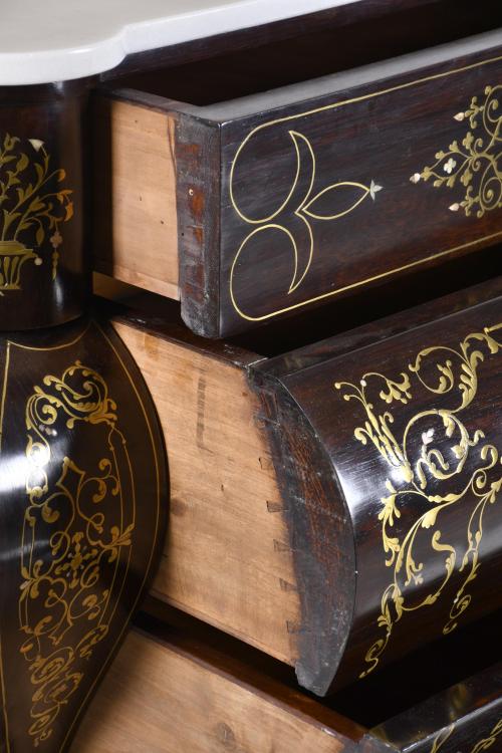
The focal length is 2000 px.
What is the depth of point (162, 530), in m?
1.415
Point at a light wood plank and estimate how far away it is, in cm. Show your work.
Location: (218, 497)
Opposite edges: (179, 343), (269, 654)
Apparent span = sqrt((269 - 179)^2 + (654 - 343)^2) = 324 px
True span ≈ 22.0 cm
Depth = focal length * true span / apparent span = 2000 * 22.0 / 324 = 135.8 cm
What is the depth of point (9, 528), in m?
1.308
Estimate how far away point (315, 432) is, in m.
1.266
